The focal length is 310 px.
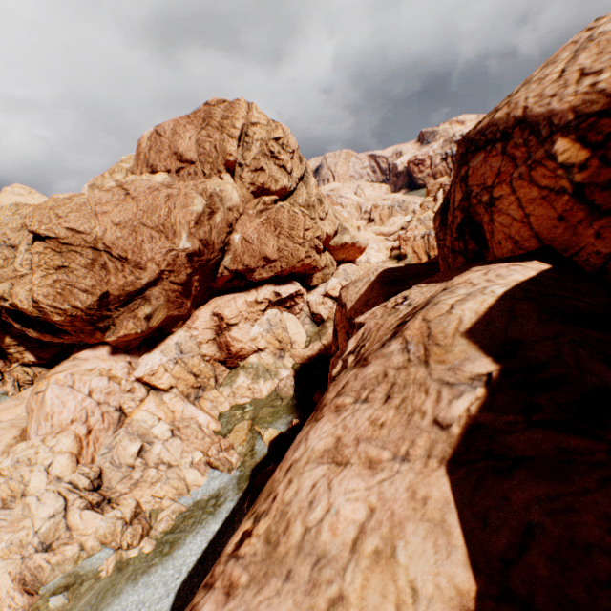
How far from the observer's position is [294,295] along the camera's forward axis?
4344cm

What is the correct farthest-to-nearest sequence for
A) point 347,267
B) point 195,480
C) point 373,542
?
point 347,267, point 195,480, point 373,542

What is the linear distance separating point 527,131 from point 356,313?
14.1 metres

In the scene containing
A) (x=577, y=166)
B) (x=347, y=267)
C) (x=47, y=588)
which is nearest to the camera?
(x=577, y=166)

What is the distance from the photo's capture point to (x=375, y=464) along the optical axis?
5.47 m

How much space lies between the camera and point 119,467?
2628cm

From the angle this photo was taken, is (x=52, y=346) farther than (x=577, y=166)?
Yes

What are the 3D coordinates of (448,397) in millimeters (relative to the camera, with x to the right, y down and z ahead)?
(2628, 1696, 5625)

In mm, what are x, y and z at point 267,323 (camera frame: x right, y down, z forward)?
(-4887, 2289, 39594)

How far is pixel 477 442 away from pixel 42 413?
1260 inches

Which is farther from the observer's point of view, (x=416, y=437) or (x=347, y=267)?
(x=347, y=267)

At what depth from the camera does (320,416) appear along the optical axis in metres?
7.74

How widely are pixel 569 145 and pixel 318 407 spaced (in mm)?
9824

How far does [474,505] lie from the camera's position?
4.10 m

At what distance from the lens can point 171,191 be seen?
30891 millimetres

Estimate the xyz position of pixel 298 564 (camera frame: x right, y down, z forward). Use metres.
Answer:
(-0.11, 4.03, 4.75)

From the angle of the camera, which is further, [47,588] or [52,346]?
[52,346]

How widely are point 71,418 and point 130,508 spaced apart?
9.85 m

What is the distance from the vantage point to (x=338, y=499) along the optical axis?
5.31 metres

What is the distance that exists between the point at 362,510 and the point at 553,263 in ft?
28.3

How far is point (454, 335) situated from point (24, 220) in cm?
3475

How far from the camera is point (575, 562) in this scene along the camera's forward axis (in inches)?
127

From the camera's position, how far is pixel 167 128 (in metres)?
39.6
